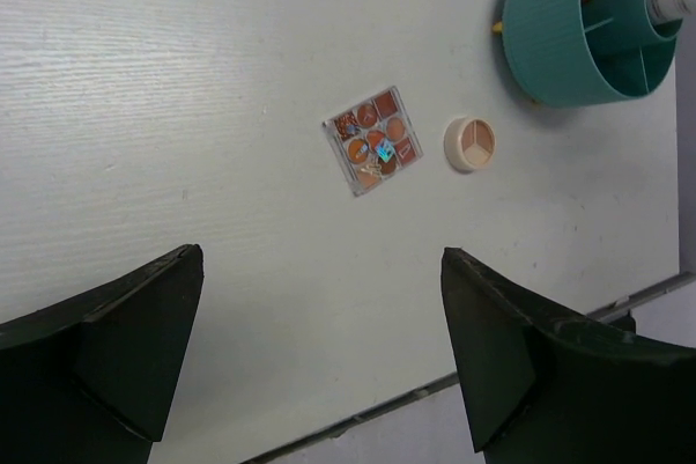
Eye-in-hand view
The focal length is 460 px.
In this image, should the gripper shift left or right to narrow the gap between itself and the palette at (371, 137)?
Right
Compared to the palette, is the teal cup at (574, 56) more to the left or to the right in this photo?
Right
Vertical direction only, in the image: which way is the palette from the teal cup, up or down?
Down
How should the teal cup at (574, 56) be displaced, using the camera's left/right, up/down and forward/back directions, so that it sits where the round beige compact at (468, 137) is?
7.3 centimetres to the left, then 5.9 centimetres down, then 4.2 centimetres forward
